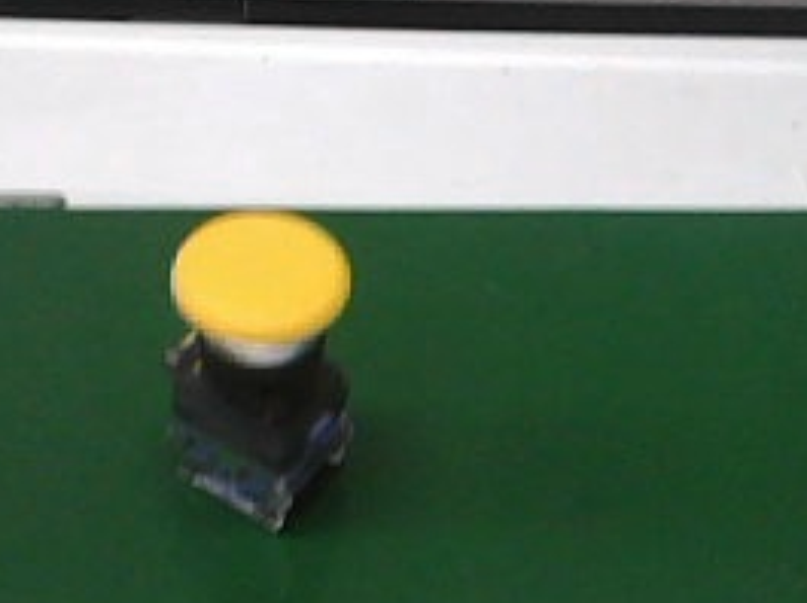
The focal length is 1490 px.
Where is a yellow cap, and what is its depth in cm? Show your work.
Pixel: (260, 275)
Edges: (172, 277), (348, 277)
Span in pixels = 348 - 172 = 176 px
Physical span ≈ 3.8 cm
Depth = focal length × physical span / span in pixels = 1490 × 3.8 / 176 = 32.2 cm
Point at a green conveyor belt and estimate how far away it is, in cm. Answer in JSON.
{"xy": [647, 421], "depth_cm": 39.9}
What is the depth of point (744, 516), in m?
0.381
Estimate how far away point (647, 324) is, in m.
0.420
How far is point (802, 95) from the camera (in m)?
0.597
